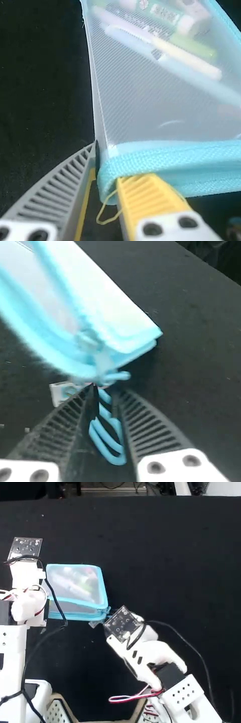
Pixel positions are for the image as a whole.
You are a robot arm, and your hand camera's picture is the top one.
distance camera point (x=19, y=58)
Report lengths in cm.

About 25.2 cm from the camera.

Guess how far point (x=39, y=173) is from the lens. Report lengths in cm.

It's about 25.8 cm away.

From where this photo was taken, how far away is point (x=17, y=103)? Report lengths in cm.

Close to 25.5 cm.

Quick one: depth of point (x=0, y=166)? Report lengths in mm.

259 mm, roughly.

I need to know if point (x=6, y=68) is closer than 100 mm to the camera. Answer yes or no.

No.

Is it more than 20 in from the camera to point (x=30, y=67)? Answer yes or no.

No.

